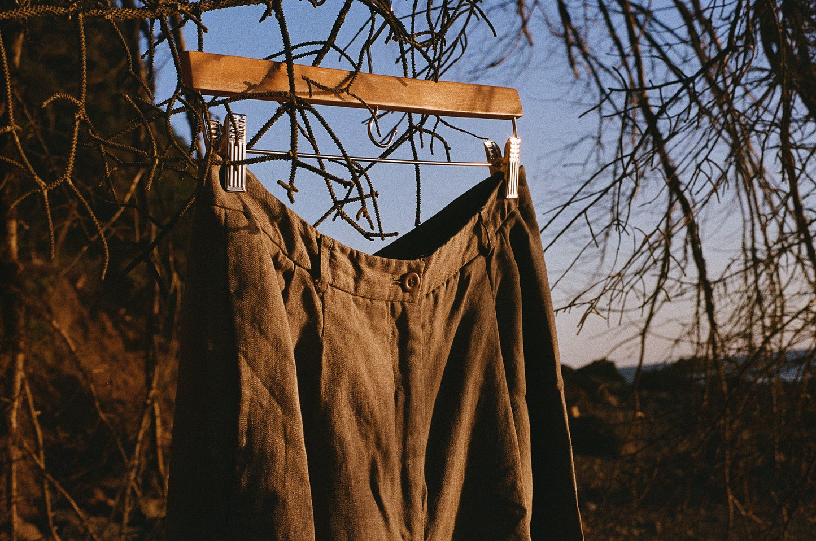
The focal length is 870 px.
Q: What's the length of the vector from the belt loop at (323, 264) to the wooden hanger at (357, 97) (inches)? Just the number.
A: 7.1
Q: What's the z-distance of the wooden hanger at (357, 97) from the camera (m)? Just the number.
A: 0.872
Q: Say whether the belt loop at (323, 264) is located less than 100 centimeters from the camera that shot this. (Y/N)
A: Y.
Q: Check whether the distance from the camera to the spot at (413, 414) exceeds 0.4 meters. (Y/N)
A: Y.
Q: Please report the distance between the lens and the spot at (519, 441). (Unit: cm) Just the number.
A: 92.5
